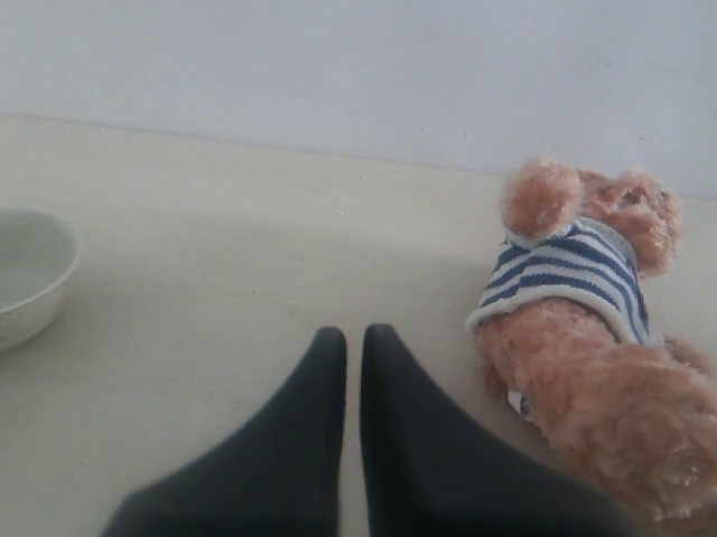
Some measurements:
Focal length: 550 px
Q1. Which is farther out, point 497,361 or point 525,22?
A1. point 525,22

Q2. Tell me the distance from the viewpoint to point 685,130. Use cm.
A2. 64.8 cm

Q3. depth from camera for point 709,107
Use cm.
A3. 63.0 cm

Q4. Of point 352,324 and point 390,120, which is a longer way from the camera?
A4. point 390,120

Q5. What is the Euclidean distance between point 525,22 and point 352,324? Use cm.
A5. 39.0 cm

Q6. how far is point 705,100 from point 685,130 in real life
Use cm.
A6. 3.8 cm

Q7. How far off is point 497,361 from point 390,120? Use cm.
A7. 40.4 cm

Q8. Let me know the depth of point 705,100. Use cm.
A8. 62.6 cm

